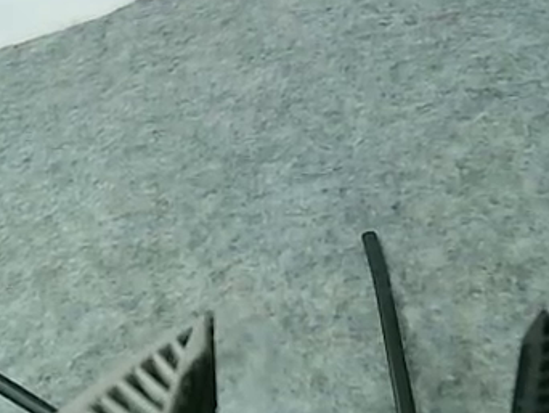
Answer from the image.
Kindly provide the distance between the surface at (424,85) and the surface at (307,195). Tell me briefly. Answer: I'd say 7.5 centimeters.
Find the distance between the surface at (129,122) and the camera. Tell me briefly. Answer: Maybe 36.5 centimeters.
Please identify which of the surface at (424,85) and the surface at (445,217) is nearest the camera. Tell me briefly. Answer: The surface at (445,217) is the nearer one.
